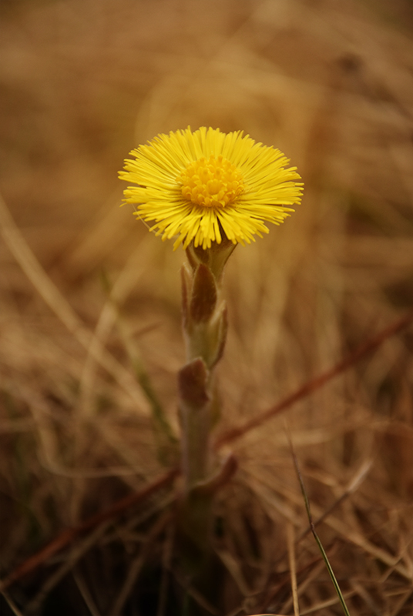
**Question:** Estimate how far from the lens the yellow disc floret is.
**Answer:** 8.5 centimetres

**Question:** what depth is the yellow flower at (x=210, y=186) at
**Answer:** 8.5 centimetres

**Question:** How far from the camera would you say the point at (x=146, y=212) is?
**Answer:** 8.0 centimetres

**Question:** How far is the point at (x=206, y=323) from me, looking through this camera?
**Answer:** 8.9 centimetres

**Question:** Along the viewing direction, how far away is the point at (x=218, y=319)?
**Answer:** 9.0 centimetres

